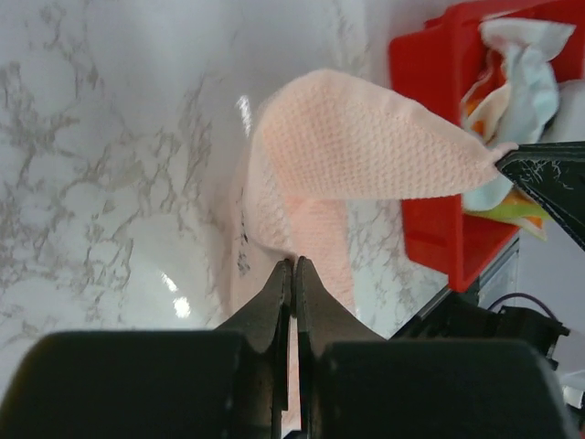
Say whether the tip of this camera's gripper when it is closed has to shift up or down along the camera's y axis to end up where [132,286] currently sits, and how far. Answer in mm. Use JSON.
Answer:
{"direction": "down", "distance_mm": 25}

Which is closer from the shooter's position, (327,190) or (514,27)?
(327,190)

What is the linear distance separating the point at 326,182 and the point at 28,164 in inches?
6.20

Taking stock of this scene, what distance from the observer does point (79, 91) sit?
197mm

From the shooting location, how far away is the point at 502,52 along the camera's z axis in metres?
0.47

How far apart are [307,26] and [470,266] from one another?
0.32m

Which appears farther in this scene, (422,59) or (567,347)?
(567,347)

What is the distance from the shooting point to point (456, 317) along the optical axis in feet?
1.79

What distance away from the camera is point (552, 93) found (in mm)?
511

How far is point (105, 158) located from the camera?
211mm

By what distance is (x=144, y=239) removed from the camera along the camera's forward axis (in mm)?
235

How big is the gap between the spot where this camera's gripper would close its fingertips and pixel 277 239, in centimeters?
1.3

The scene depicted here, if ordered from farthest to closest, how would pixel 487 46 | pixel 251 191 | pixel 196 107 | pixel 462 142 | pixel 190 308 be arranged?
pixel 487 46 → pixel 190 308 → pixel 196 107 → pixel 462 142 → pixel 251 191

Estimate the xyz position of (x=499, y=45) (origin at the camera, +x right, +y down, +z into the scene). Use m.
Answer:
(0.267, -0.233, 0.470)

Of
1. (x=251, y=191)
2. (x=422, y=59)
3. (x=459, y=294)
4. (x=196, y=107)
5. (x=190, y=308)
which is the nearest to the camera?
(x=251, y=191)

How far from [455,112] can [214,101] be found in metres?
0.21

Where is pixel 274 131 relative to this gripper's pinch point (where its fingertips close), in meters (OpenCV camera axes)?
(-0.009, -0.059, 0.012)

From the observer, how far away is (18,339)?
199 millimetres

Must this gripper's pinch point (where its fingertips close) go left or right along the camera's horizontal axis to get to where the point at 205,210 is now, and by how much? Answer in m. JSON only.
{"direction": "left", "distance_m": 0.065}

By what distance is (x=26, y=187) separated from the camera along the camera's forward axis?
189mm

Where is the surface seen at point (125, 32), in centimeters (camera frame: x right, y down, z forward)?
(-10.0, -10.9, 20.6)

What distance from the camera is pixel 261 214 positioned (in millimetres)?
150

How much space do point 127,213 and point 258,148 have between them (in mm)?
118

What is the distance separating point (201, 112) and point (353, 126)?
0.405 feet

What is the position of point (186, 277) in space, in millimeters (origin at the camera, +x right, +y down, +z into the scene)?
(-81, 41, 260)

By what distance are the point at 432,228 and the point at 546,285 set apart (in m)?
0.52

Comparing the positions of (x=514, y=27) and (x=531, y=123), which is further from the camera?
(x=514, y=27)
